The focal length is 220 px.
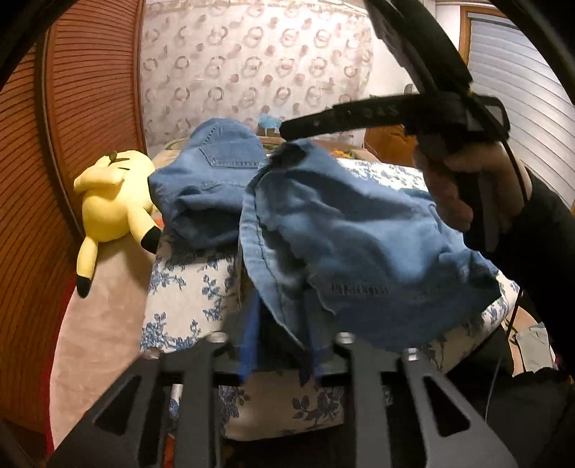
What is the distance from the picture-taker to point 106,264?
44.2 centimetres

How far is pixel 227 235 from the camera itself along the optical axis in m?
0.233

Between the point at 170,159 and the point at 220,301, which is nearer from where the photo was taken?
the point at 220,301

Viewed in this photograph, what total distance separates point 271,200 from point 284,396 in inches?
5.62

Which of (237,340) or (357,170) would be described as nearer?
(237,340)

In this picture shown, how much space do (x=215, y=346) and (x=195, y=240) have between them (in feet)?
0.545

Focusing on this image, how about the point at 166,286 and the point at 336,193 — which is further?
the point at 166,286

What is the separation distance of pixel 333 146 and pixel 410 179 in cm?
110.0

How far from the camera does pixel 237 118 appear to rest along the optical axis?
1.740 meters

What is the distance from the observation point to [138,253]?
1.575 feet

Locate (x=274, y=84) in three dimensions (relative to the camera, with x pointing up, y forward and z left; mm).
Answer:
(1360, 1572, 71)

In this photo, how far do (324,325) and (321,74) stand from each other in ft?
7.024

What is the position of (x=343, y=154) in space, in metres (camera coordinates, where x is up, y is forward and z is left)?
(0.566, 1.327, -0.391)

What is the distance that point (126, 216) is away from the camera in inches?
17.12

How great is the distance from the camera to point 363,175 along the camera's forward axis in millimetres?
442

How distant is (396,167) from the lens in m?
0.520

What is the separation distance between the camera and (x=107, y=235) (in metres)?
0.434

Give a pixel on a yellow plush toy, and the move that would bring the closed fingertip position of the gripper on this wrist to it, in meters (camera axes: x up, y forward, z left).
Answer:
(111, 202), offset (0.129, 0.276, 0.403)
